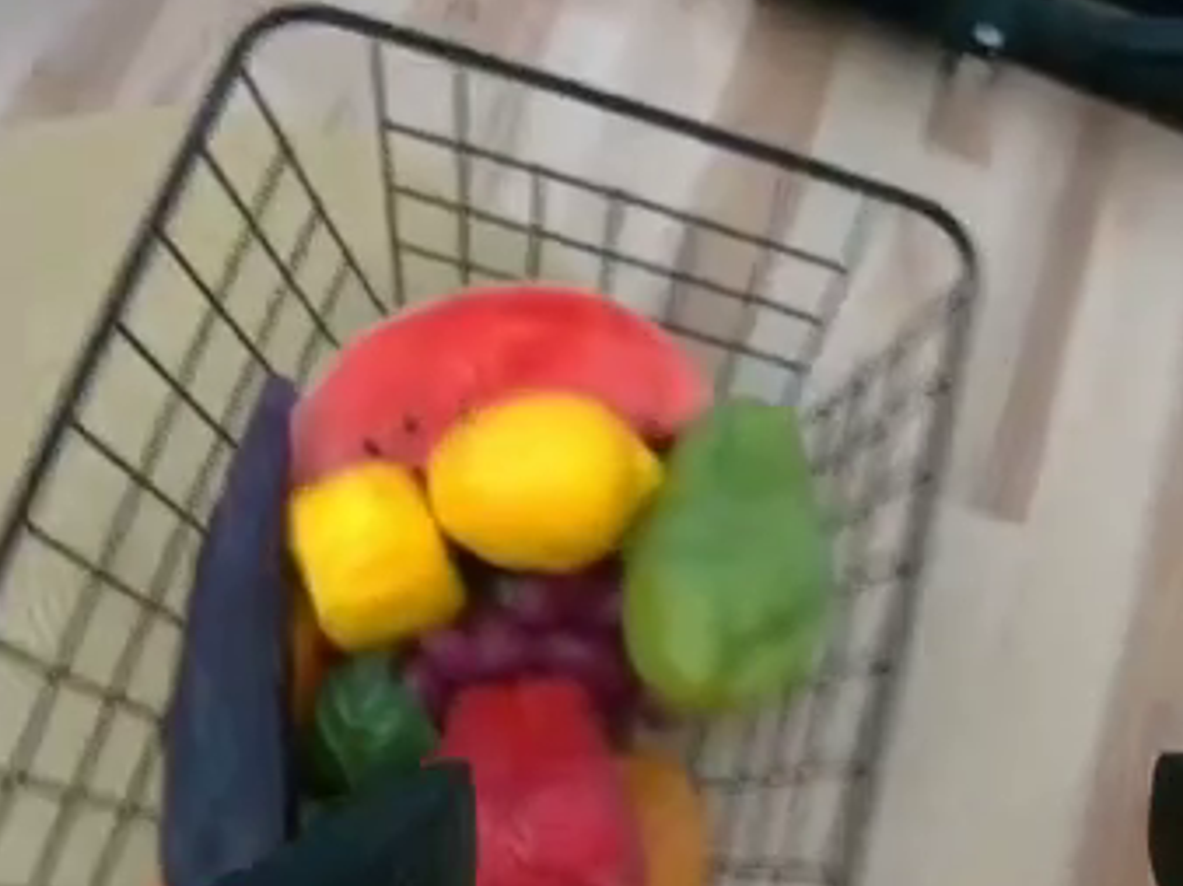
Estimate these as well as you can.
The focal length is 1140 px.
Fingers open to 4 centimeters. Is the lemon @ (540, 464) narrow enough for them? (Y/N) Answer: N
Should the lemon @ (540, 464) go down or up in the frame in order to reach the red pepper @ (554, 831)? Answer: down
